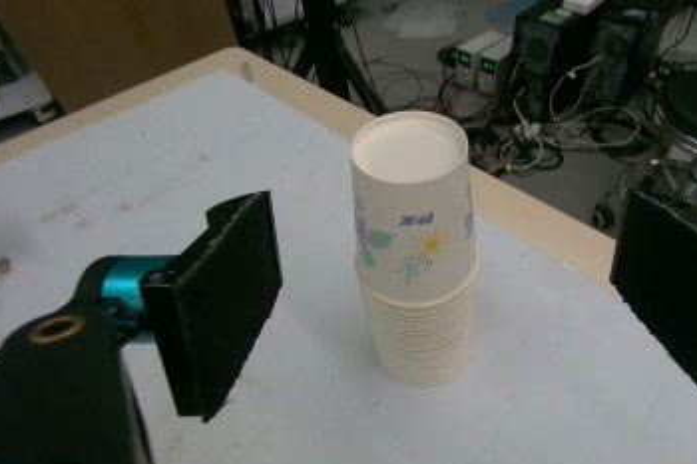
Sanity check: how long is the top cup really? A rough figure will do.
=> 10 cm.
What distance separates the top cup from the camera? A rough figure will do.
=> 19 cm.
Looking at the top cup, how wide is it? A rough figure will do.
=> 5 cm.
